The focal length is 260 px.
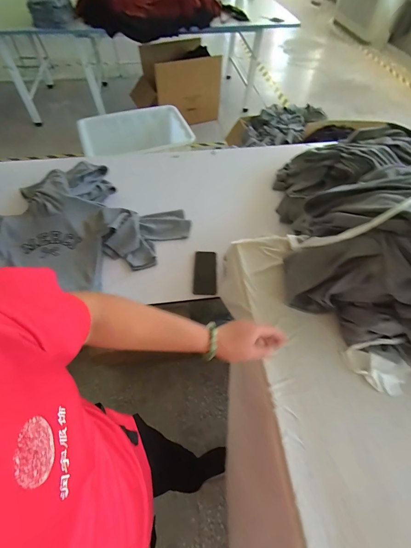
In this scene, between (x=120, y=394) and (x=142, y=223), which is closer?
(x=142, y=223)

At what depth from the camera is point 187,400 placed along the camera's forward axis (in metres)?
1.256

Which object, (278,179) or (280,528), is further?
(278,179)

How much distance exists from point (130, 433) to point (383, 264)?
1.993 ft

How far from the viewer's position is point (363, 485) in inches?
19.74

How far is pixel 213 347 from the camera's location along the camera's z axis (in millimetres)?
460

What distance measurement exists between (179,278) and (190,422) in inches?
29.98

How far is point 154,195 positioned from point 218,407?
3.698 feet

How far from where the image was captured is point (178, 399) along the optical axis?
126.6cm

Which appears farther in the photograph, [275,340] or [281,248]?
[281,248]

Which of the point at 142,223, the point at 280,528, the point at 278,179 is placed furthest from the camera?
the point at 278,179

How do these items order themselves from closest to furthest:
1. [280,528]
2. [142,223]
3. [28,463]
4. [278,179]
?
[28,463], [280,528], [142,223], [278,179]

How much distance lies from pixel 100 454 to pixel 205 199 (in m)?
1.400

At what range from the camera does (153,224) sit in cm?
96.0

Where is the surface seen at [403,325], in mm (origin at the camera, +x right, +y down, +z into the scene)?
(419, 110, 561)

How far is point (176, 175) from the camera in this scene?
1.396 meters

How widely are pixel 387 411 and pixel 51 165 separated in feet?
4.975

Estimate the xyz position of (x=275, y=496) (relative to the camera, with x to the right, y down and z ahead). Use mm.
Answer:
(138, 441, 525)

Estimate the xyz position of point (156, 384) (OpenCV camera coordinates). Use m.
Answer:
(-0.239, 0.542, 1.302)

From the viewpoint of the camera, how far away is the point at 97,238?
0.866m

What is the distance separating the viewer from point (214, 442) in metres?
1.160

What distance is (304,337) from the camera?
2.097ft

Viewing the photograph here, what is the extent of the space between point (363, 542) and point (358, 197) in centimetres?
66.6
